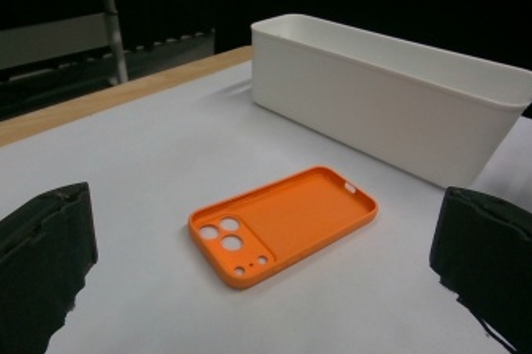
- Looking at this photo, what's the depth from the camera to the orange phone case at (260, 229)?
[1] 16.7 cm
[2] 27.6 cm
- [2]
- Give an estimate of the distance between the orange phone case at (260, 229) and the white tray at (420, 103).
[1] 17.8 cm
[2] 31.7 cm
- [1]
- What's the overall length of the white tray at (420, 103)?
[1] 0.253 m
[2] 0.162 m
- [1]
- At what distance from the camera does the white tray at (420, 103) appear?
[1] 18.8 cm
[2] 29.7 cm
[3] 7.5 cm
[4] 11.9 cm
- [2]
